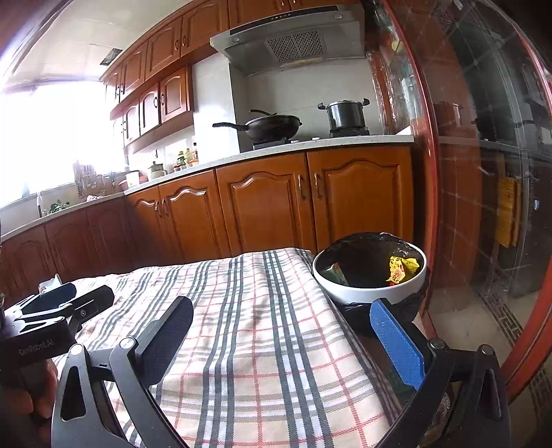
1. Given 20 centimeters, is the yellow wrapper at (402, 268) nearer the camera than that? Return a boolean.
False
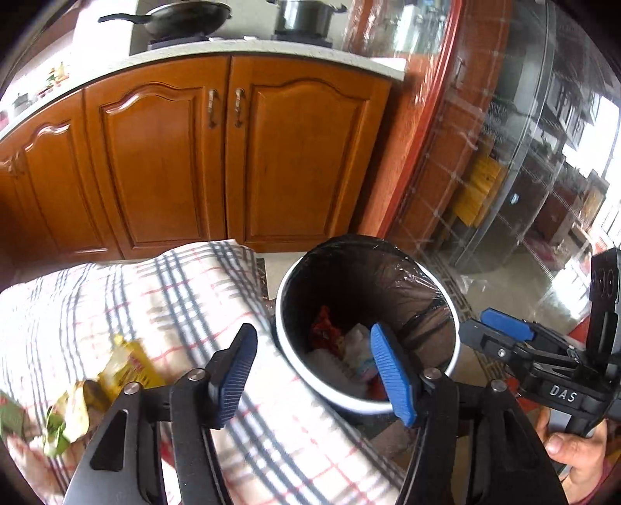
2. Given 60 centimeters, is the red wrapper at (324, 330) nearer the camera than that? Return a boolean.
True
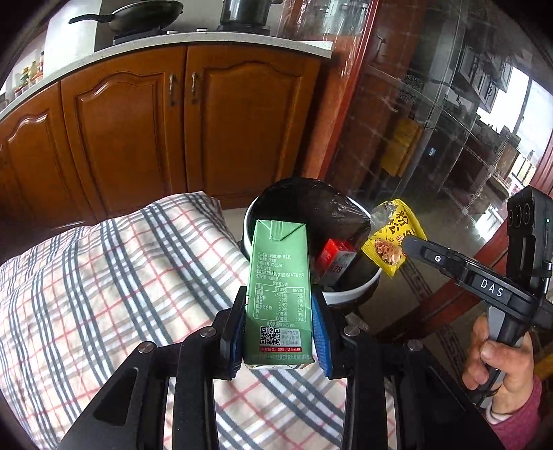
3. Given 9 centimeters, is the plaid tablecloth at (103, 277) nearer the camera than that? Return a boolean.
False
